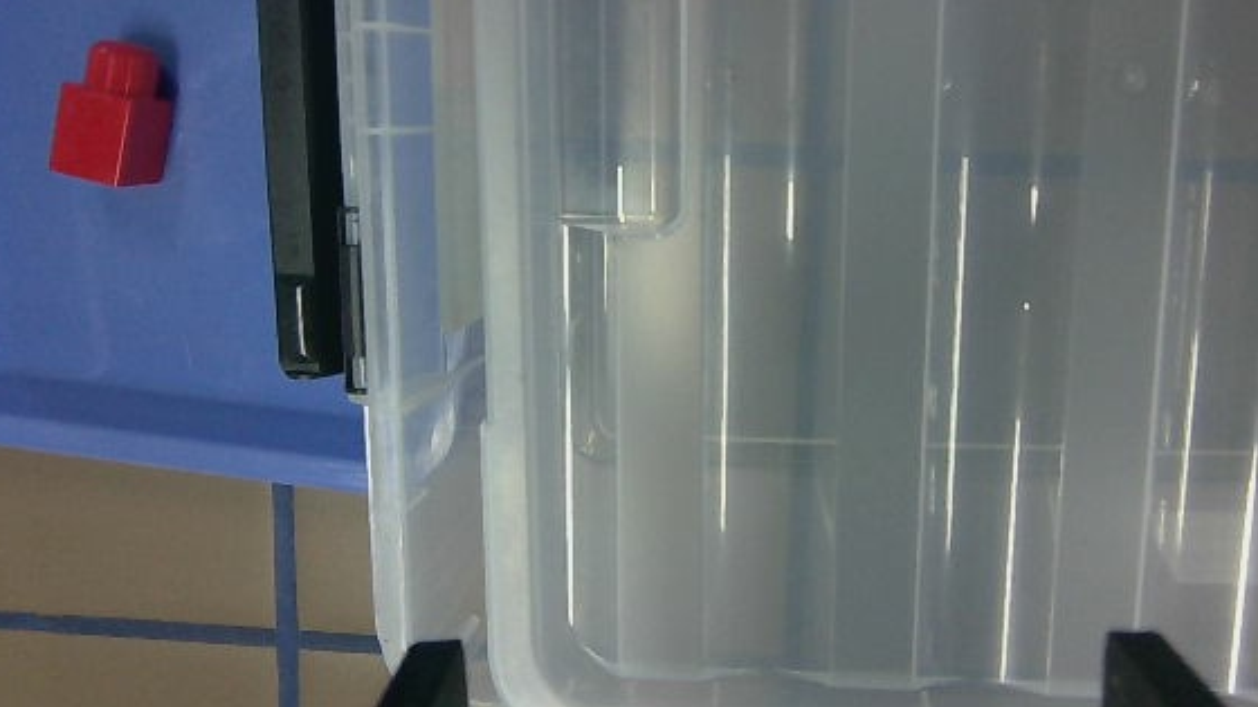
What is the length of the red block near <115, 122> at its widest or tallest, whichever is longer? That's around 58 millimetres.
